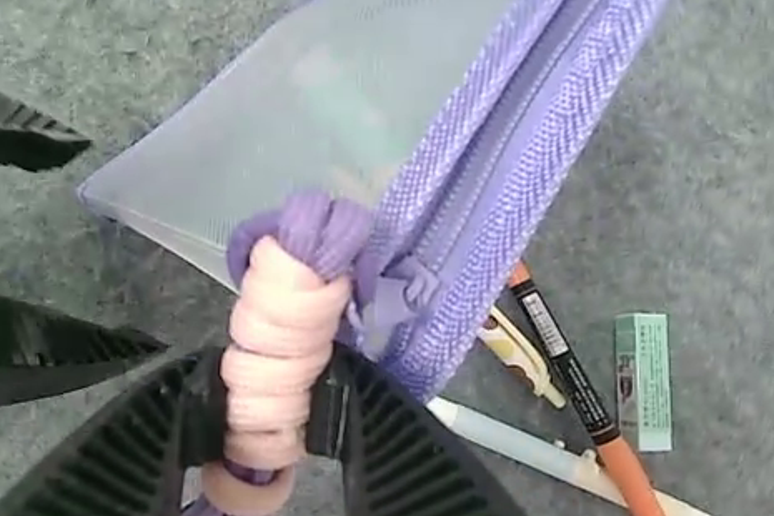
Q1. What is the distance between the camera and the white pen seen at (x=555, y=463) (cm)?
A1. About 32.1 centimetres

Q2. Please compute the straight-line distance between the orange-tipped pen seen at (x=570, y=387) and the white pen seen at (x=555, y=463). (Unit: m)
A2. About 0.033 metres

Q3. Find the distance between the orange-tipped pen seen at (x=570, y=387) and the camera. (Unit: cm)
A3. About 32.3 centimetres

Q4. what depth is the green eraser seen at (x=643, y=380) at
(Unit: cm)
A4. About 32.6 centimetres

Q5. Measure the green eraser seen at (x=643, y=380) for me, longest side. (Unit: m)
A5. About 0.059 metres

